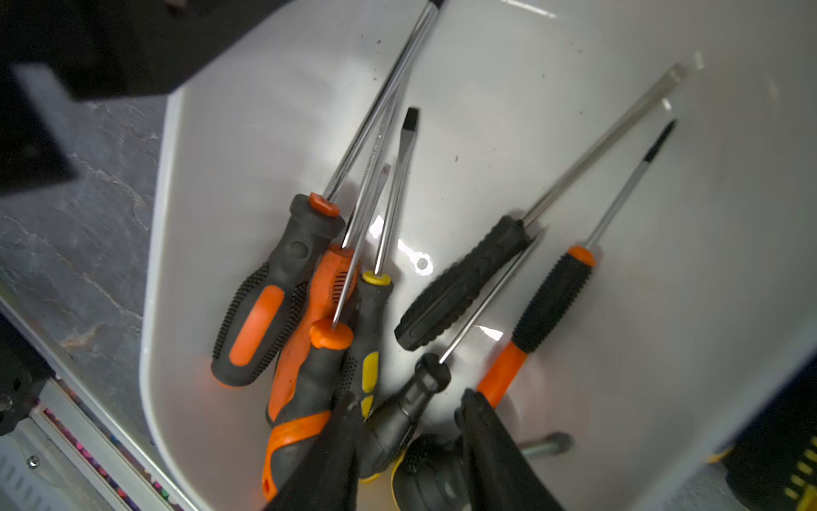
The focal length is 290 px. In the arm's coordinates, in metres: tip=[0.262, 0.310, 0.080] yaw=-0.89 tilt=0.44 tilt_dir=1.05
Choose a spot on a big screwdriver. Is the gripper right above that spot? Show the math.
Big screwdriver: pixel (444, 300)
Going straight down, the gripper lands at: (425, 359)
Error right in the picture: about 0.008 m
Error up in the picture: about 0.028 m
Picture right, in the arm's axes = (cos(yaw), sin(yaw)) = (cos(-0.89), sin(-0.89)) = (0.629, -0.777)
Picture up, in the arm's axes = (-sin(yaw), cos(yaw)) = (0.777, 0.629)
Move = error right * picture right + error up * picture up = 0.008 * (0.629, -0.777) + 0.028 * (0.777, 0.629) = (0.027, 0.011) m
Target = tip + move = (0.262, 0.310) + (0.027, 0.011) = (0.289, 0.321) m
Distance to move = sqrt(0.027^2 + 0.011^2) = 0.029 m
Lined up (within 0.02 m)? 0.029 >= 0.02, so no
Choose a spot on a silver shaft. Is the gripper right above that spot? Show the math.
Silver shaft: pixel (529, 251)
Going straight down, the gripper lands at: (425, 359)
Error right in the picture: about 0.046 m
Error up in the picture: about 0.049 m
Picture right, in the arm's axes = (cos(yaw), sin(yaw)) = (cos(-0.89), sin(-0.89)) = (0.629, -0.777)
Picture up, in the arm's axes = (-sin(yaw), cos(yaw)) = (0.777, 0.629)
Move = error right * picture right + error up * picture up = 0.046 * (0.629, -0.777) + 0.049 * (0.777, 0.629) = (0.067, -0.005) m
Target = tip + move = (0.262, 0.310) + (0.067, -0.005) = (0.329, 0.305) m
Distance to move = sqrt(0.067^2 + (-0.005)^2) = 0.067 m
Lined up (within 0.02 m)? 0.067 >= 0.02, so no
